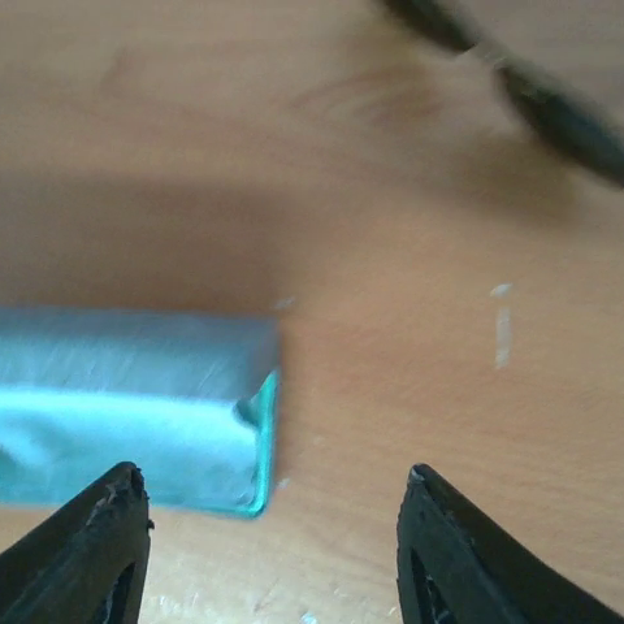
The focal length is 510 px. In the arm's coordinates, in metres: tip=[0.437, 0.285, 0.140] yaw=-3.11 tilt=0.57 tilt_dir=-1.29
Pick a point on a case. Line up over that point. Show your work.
Case: pixel (85, 351)
Spot straight below the gripper: (322, 405)
Error right in the picture ≈ -0.062 m
Error up in the picture ≈ 0.025 m
Picture right, in the arm's axes = (cos(yaw), sin(yaw)) = (cos(-3.11), sin(-3.11)) = (-1.000, -0.032)
Picture up, in the arm's axes = (-sin(yaw), cos(yaw)) = (0.032, -1.000)
Move = error right * picture right + error up * picture up = -0.062 * (-1.000, -0.032) + 0.025 * (0.032, -1.000) = (0.063, -0.023) m
Goal = tip + move = (0.437, 0.285) + (0.063, -0.023) = (0.500, 0.262) m
Length of the move = sqrt(0.063^2 + (-0.023)^2) = 0.067 m
Lined up before the move (within 0.02 m)? 0.067 >= 0.02, so no
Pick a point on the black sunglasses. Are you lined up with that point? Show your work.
Black sunglasses: pixel (540, 112)
Spot straight below the gripper: (322, 405)
Error right in the picture ≈ 0.078 m
Error up in the picture ≈ 0.104 m
Picture right, in the arm's axes = (cos(yaw), sin(yaw)) = (cos(-3.11), sin(-3.11)) = (-1.000, -0.032)
Picture up, in the arm's axes = (-sin(yaw), cos(yaw)) = (0.032, -1.000)
Move = error right * picture right + error up * picture up = 0.078 * (-1.000, -0.032) + 0.104 * (0.032, -1.000) = (-0.075, -0.106) m
Goal = tip + move = (0.437, 0.285) + (-0.075, -0.106) = (0.362, 0.179) m
Length of the move = sqrt((-0.075)^2 + (-0.106)^2) = 0.130 m
Lined up (within 0.02 m)? 0.130 >= 0.02, so no
